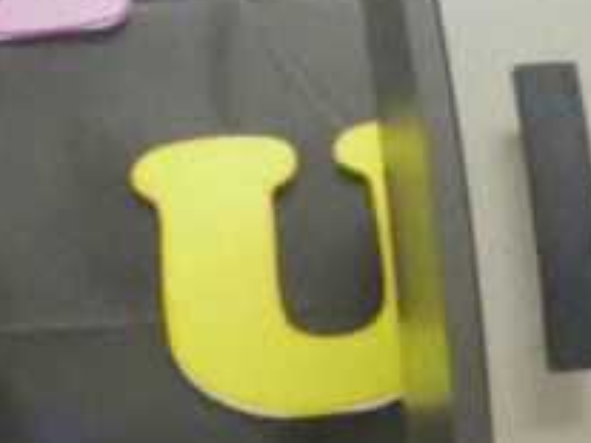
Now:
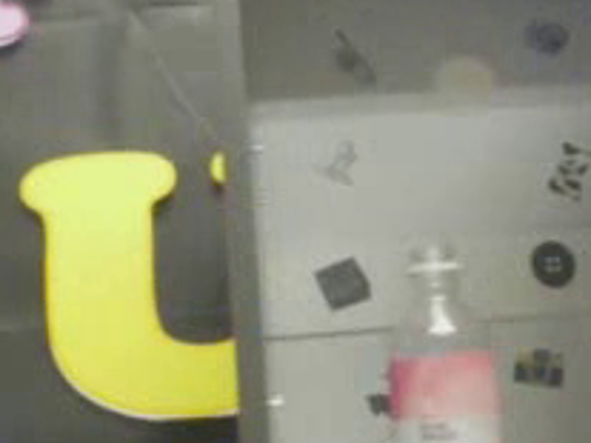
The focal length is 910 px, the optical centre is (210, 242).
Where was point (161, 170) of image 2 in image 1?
[280, 154]
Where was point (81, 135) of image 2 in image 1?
[193, 120]
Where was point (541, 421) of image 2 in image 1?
out of view
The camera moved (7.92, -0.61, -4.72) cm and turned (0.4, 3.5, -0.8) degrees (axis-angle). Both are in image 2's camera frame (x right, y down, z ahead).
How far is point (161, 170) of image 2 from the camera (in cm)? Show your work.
Same point in image 1: (280, 154)
Lens distortion: too large to triangulate
Estimated depth: about 107.2 cm
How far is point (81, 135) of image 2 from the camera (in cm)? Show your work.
Same point in image 1: (193, 120)
Lens distortion: too large to triangulate
Estimated depth: about 110.1 cm
